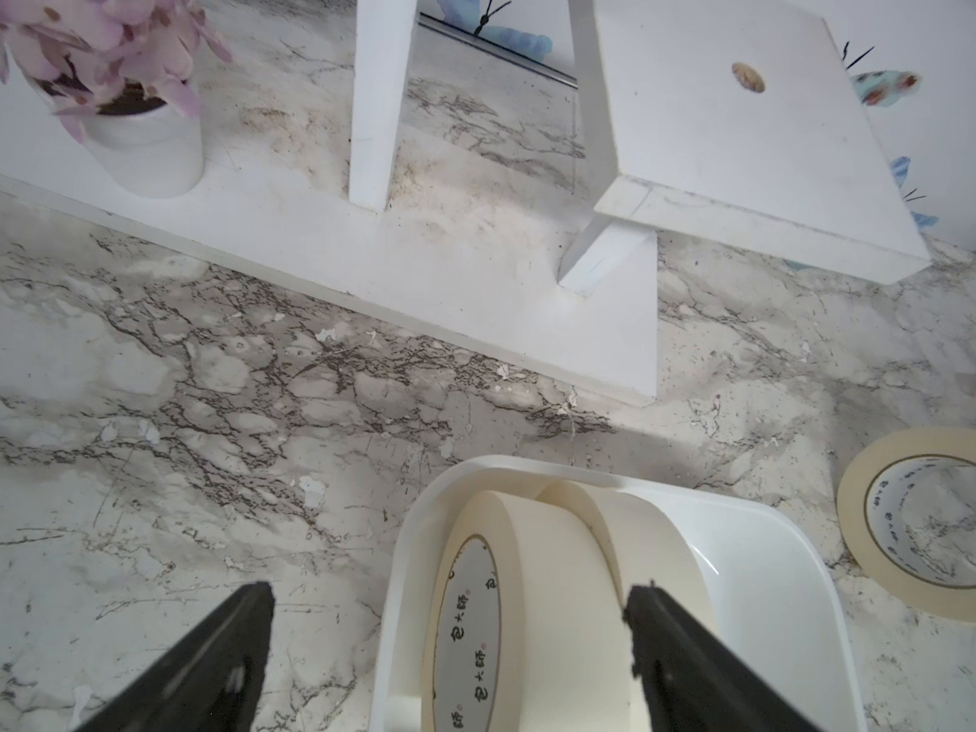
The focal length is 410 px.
- Along the approach direction, how far must the gripper still advance to reach the roll @ (892, 466)?
- 0.176 metres
- State whether the roll @ (892, 466) appears left or right of the gripper.
- Right
